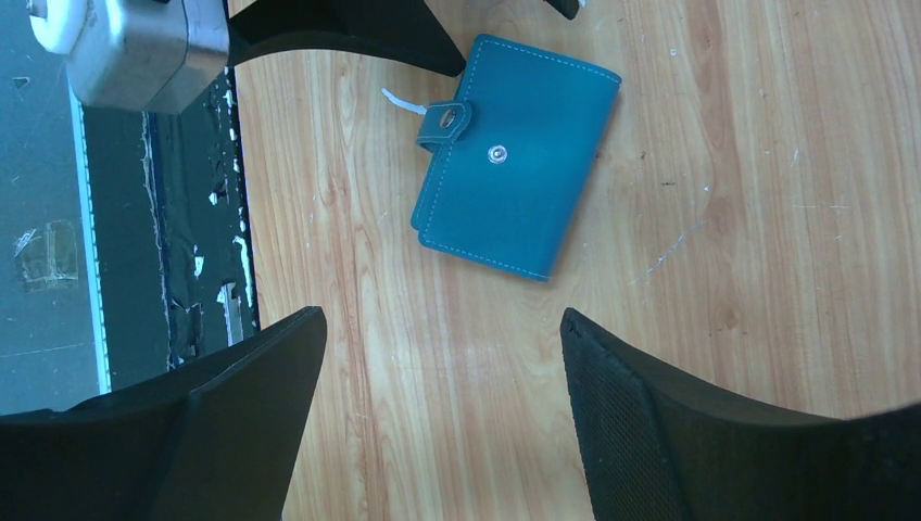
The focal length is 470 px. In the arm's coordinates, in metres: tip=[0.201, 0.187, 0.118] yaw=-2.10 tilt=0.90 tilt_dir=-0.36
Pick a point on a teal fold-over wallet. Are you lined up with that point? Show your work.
Teal fold-over wallet: pixel (509, 138)
Where the gripper would land, going straight down: (487, 297)
Gap right in the picture ≈ 0.016 m
Gap up in the picture ≈ 0.076 m
Picture right, in the arm's axes = (cos(yaw), sin(yaw)) = (cos(-2.10), sin(-2.10)) = (-0.505, -0.863)
Picture up, in the arm's axes = (-sin(yaw), cos(yaw)) = (0.863, -0.505)
Move = gap right × picture right + gap up × picture up = 0.016 × (-0.505, -0.863) + 0.076 × (0.863, -0.505) = (0.058, -0.052) m
Target = tip + move = (0.201, 0.187) + (0.058, -0.052) = (0.259, 0.135) m
Length of the move = √(0.058² + (-0.052)²) = 0.078 m
Lined up (within 0.02 m)? 0.078 ≥ 0.02, so no
